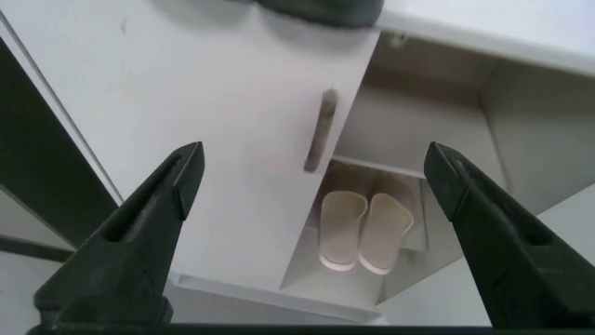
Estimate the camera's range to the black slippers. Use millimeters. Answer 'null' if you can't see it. null
How far from the camera would you say the surface at (414, 159) is? Use millimeters. Around 437 mm.
i need the depth for the surface at (356, 283)
Use millimeters. Around 699 mm.
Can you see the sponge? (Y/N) N.
